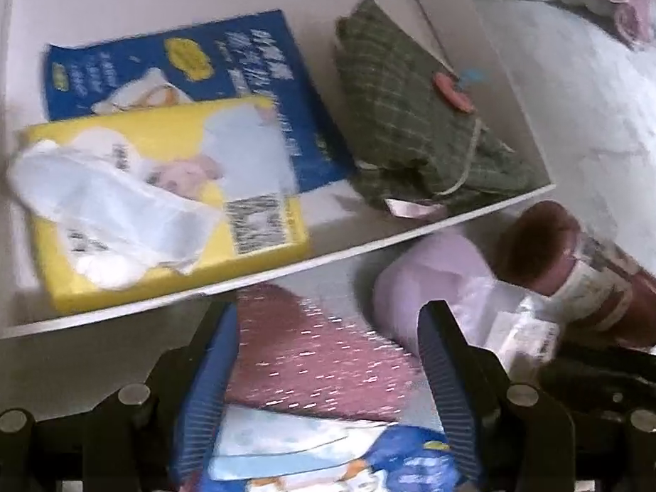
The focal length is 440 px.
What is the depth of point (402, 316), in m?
0.17
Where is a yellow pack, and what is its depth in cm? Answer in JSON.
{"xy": [200, 152], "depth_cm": 15.4}
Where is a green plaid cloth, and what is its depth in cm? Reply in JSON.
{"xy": [413, 142], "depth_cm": 17.2}
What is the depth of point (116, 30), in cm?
17.6
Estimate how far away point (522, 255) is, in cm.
20.9
